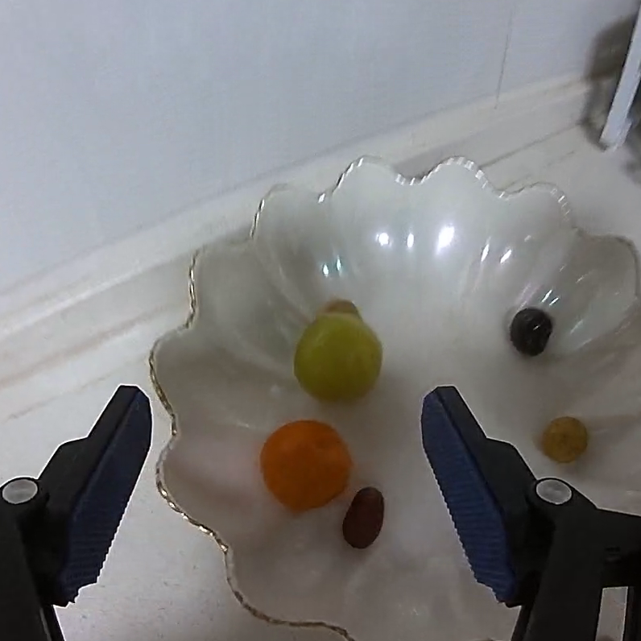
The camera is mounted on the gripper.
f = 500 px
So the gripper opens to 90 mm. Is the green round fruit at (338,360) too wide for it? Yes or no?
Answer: No
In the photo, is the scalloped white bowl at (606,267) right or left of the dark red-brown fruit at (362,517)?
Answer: Right
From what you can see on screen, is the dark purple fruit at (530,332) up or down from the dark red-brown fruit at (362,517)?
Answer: Up
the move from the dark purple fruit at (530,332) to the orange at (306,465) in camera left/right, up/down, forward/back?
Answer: Left 135 mm, down 54 mm and back 47 mm
